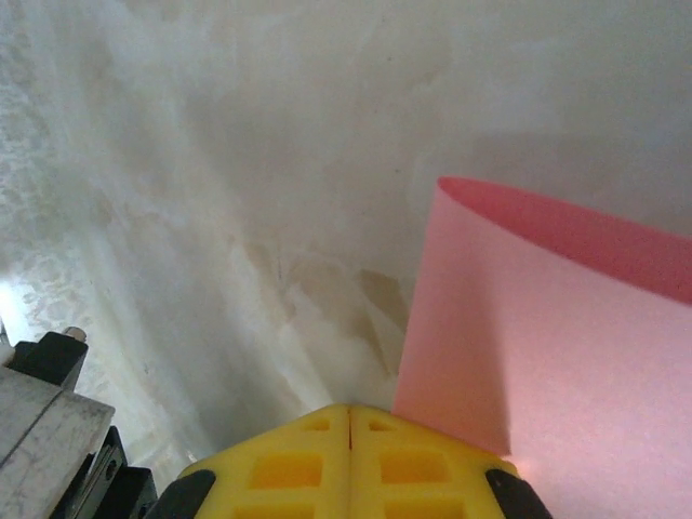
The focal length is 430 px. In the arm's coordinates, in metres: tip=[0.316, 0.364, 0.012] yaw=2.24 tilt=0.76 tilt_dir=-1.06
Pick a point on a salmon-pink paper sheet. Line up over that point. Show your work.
Salmon-pink paper sheet: pixel (548, 346)
Spot straight below the gripper: (354, 420)
Gap right in the image ≈ 0.037 m
Gap up in the image ≈ 0.033 m
Image right, in the arm's axes = (cos(yaw), sin(yaw)) = (cos(2.24), sin(2.24)) = (-0.620, 0.784)
Image up, in the arm's axes = (-sin(yaw), cos(yaw)) = (-0.784, -0.620)
Move = gap right * image right + gap up * image up = 0.037 * (-0.620, 0.784) + 0.033 * (-0.784, -0.620) = (-0.049, 0.009) m
Target = tip + move = (0.316, 0.364) + (-0.049, 0.009) = (0.267, 0.373) m
Length of the move = sqrt((-0.049)^2 + 0.009^2) = 0.050 m
Lined up already (within 0.02 m)? 0.050 >= 0.02, so no
